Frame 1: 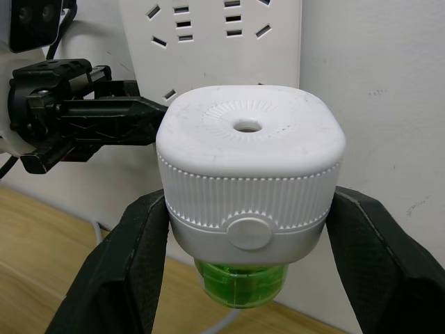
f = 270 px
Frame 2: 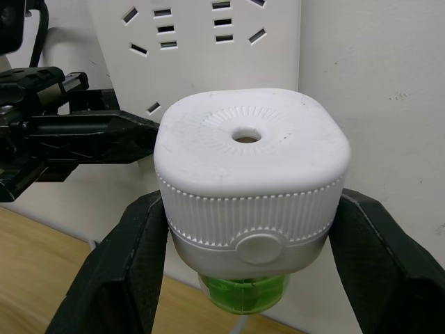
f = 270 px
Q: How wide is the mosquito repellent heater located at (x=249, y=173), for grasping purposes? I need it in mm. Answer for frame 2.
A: 51 millimeters.
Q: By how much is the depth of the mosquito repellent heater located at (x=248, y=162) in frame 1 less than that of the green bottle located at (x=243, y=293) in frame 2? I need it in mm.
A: 31 millimeters.
